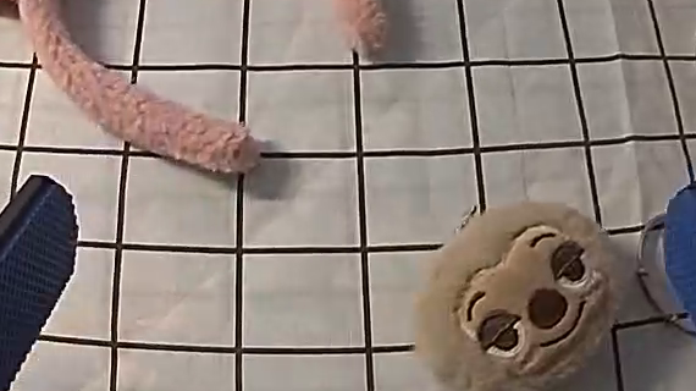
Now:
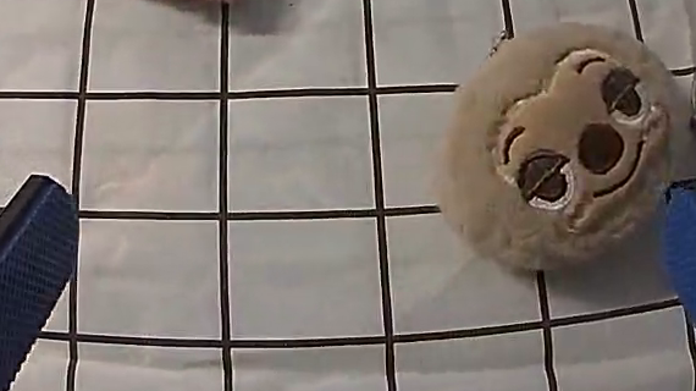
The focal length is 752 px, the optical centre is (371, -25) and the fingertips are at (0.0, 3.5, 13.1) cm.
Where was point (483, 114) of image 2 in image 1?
[451, 281]
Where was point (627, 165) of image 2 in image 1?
[569, 321]
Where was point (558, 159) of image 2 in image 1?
[511, 318]
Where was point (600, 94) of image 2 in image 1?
[548, 265]
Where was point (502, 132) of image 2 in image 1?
[466, 296]
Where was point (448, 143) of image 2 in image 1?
[423, 301]
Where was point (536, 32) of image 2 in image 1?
[499, 210]
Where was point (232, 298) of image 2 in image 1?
out of view
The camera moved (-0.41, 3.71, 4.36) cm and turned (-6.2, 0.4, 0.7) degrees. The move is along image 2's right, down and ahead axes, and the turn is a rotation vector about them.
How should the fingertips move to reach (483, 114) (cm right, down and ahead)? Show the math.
Match in image 1: (451, 281)
Lens distortion: too large to triangulate
Depth ≈ 19.4 cm
Right of the camera = (x − centre x) × depth ÷ focal length = (483 − 371) × 19.4 ÷ 752 = 2.9 cm
Down from the camera = (y − centre y) × depth ÷ focal length = (114 − (-25)) × 19.4 ÷ 752 = 3.6 cm
From the fingertips = (right, down, depth) − fingertips = (2.9, 3.6, 19.4) − (0.0, 3.5, 13.1) = (2.9, 0.1, 6.3) cm
Would closing now pinch that exact spot? no
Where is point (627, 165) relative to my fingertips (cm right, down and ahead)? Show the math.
Match in image 1: (569, 321)
Lens distortion: too large to triangulate
Depth ≈ 18.9 cm
Right of the camera ≈ 6.8 cm
Down from the camera ≈ 5.1 cm
From the fingertips = (right, down, depth) − fingertips = (6.8, 5.1, 18.9) − (0.0, 3.5, 13.1) = (6.8, 1.6, 5.8) cm
Would closing now pinch that exact spot? no
